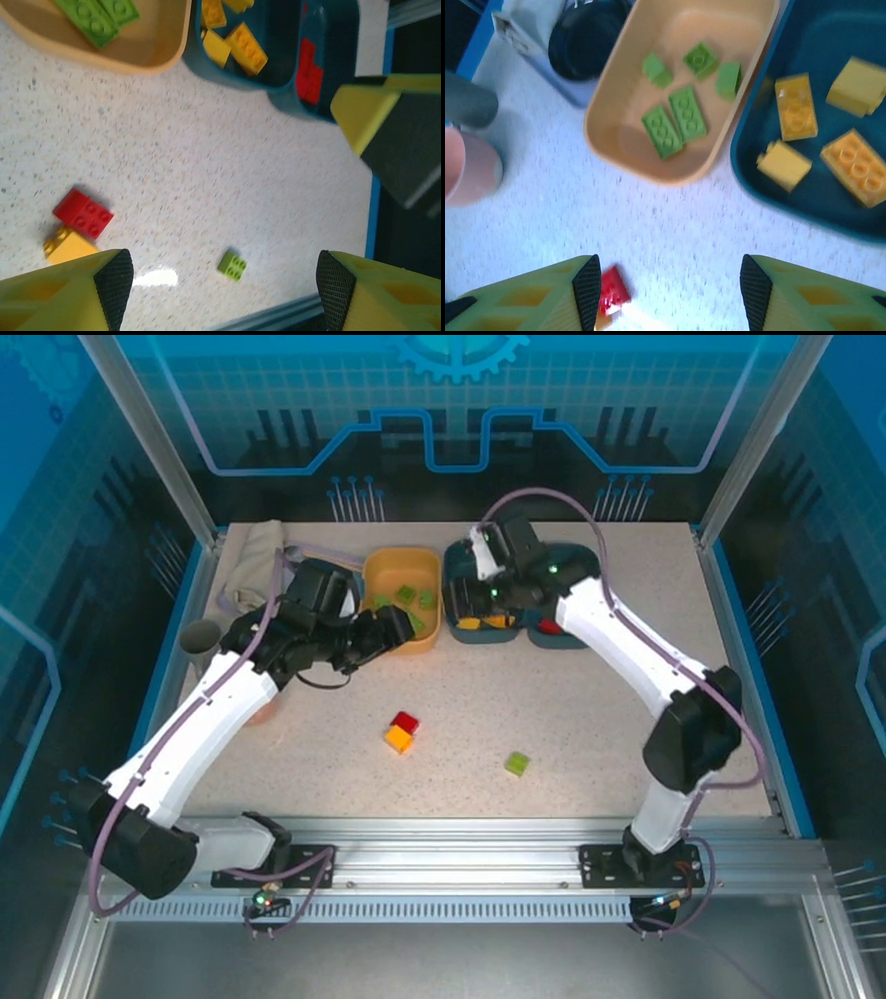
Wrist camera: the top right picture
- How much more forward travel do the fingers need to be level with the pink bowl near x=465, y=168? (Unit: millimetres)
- about 251 mm
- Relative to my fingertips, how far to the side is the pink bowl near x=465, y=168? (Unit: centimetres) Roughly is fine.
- left by 27 cm
